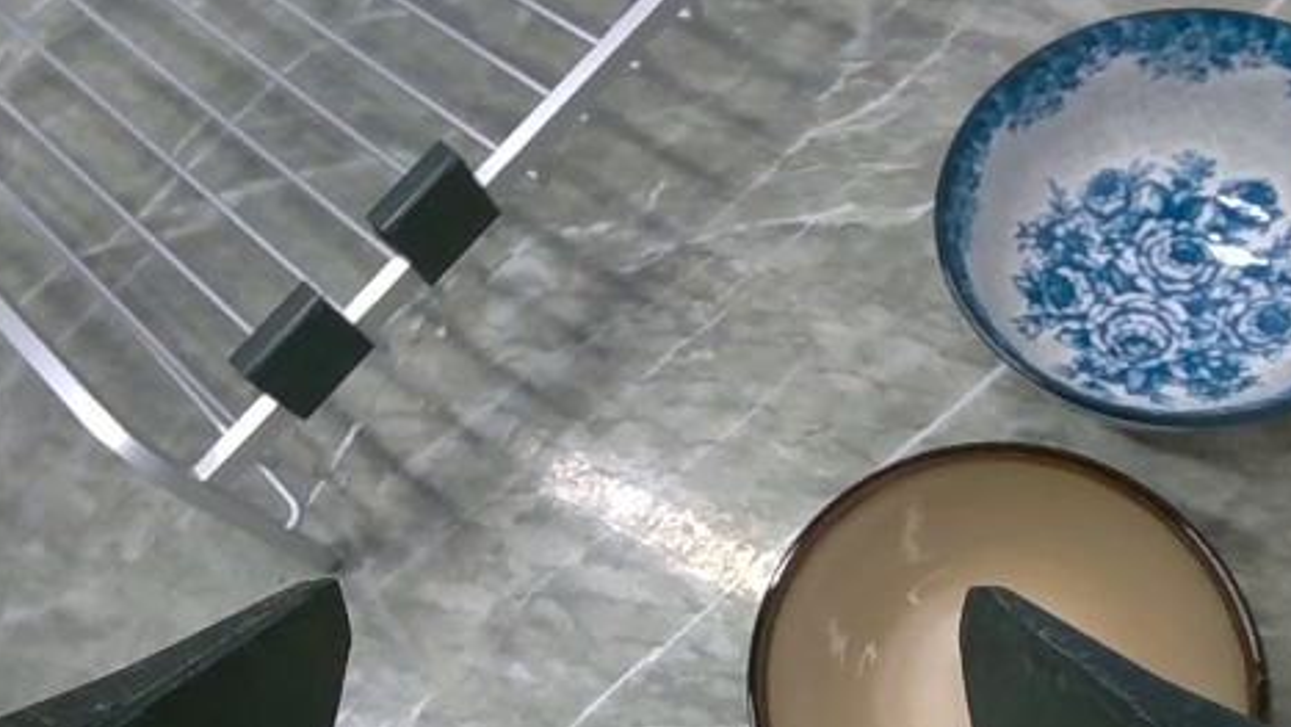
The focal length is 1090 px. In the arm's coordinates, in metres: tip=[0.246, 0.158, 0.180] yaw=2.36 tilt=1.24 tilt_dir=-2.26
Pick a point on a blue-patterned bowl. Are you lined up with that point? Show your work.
Blue-patterned bowl: at (1195, 205)
Going straight down, the gripper lands at: (793, 722)
Offset right in the image ≈ 0.115 m
Offset up in the image ≈ 0.148 m
Image right, in the arm's axes = (cos(yaw), sin(yaw)) = (cos(2.36), sin(2.36)) = (-0.710, 0.704)
Image up, in the arm's axes = (-sin(yaw), cos(yaw)) = (-0.704, -0.710)
Move = offset right · image right + offset up · image up = 0.115 · (-0.710, 0.704) + 0.148 · (-0.704, -0.710) = (-0.186, -0.024) m
Target = tip + move = (0.246, 0.158) + (-0.186, -0.024) = (0.060, 0.134) m
Distance to move = √((-0.186)² + (-0.024)²) = 0.188 m
Lined up (within 0.02 m)? 0.188 ≥ 0.02, so no
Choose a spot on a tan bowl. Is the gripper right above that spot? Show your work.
Tan bowl: at (858, 686)
Going straight down, the gripper lands at: (793, 722)
Offset right in the image ≈ 0.012 m
Offset up in the image ≈ 0.013 m
Image right, in the arm's axes = (cos(yaw), sin(yaw)) = (cos(2.36), sin(2.36)) = (-0.710, 0.704)
Image up, in the arm's axes = (-sin(yaw), cos(yaw)) = (-0.704, -0.710)
Move = offset right · image right + offset up · image up = 0.012 · (-0.710, 0.704) + 0.013 · (-0.704, -0.710) = (-0.018, -0.001) m
Target = tip + move = (0.246, 0.158) + (-0.018, -0.001) = (0.228, 0.157) m
Distance to move = √((-0.018)² + (-0.001)²) = 0.018 m
Lined up (within 0.02 m)? 0.018 < 0.02, so yes
